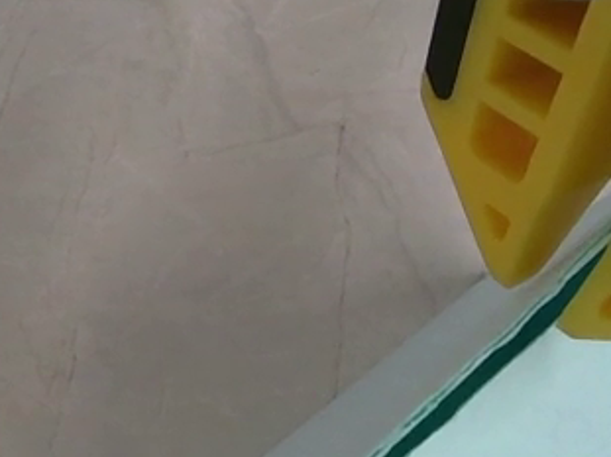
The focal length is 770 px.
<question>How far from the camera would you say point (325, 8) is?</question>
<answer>29.6 cm</answer>
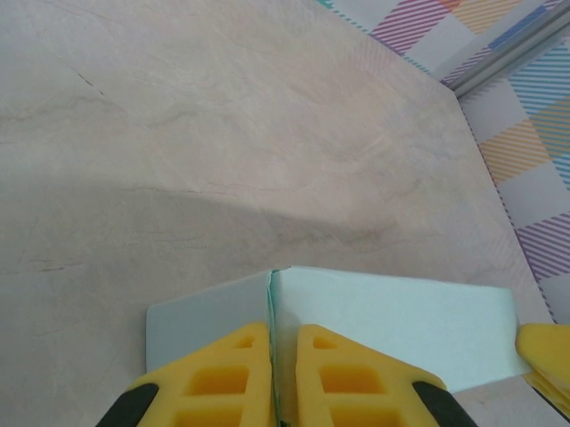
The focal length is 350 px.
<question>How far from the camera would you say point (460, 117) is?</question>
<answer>61.3 cm</answer>
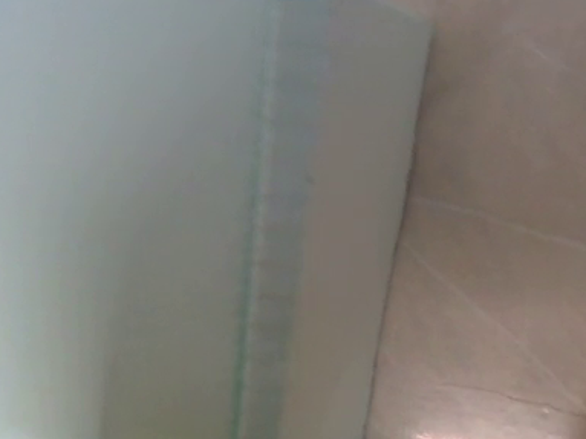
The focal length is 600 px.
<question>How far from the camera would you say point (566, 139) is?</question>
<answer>9.0 cm</answer>
